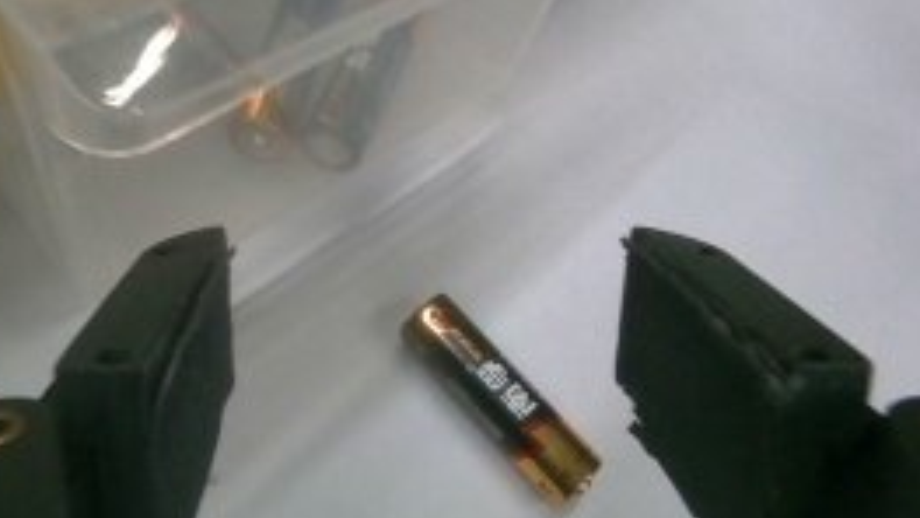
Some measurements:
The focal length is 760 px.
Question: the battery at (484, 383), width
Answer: 1.3 centimeters

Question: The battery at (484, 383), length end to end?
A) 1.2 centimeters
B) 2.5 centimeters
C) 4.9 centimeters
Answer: C) 4.9 centimeters

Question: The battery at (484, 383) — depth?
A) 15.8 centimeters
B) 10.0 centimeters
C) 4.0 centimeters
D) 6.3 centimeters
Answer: A) 15.8 centimeters

